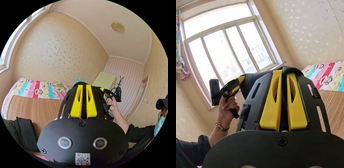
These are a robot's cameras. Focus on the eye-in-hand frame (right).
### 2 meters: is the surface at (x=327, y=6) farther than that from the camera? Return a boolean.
False

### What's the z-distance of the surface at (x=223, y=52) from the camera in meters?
1.71 meters.

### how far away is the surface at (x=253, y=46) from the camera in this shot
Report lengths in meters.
1.88 meters.

